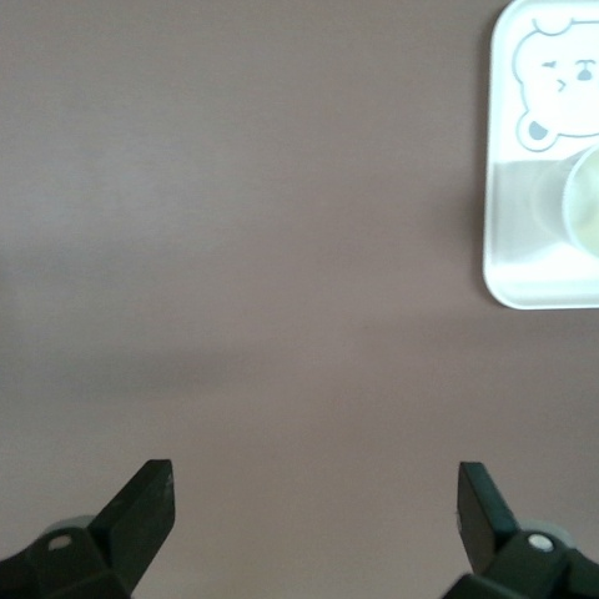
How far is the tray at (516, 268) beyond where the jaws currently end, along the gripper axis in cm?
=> 21.5 centimetres
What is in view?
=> A white tray with a bear drawing, a cup on it, and two black gripper fingers over a plain surface.
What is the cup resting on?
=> Tray
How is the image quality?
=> Slightly soft, with an overexposed corner
